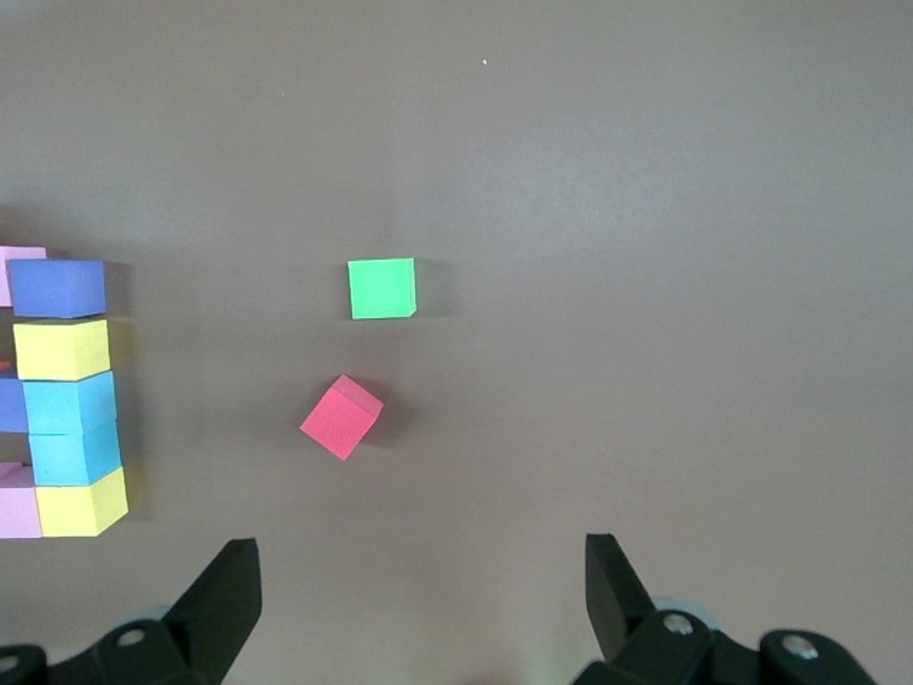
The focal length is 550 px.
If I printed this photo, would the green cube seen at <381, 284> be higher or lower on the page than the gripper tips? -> Higher.
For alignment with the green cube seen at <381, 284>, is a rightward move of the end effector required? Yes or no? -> No.
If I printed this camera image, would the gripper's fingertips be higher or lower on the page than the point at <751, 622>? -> Higher.
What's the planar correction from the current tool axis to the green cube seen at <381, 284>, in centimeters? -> 6.6 centimeters to the left, then 7.4 centimeters up.
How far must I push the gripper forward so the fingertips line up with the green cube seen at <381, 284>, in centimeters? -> ~41.6 centimeters.
